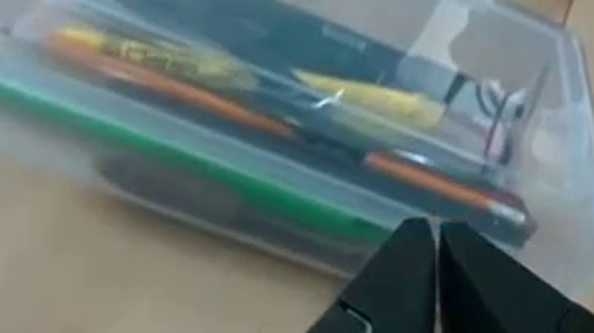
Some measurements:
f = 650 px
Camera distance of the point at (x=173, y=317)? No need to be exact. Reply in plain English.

20 cm or so.

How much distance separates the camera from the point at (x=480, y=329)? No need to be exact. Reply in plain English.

Close to 8 cm.

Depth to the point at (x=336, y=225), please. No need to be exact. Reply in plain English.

22 cm from the camera.

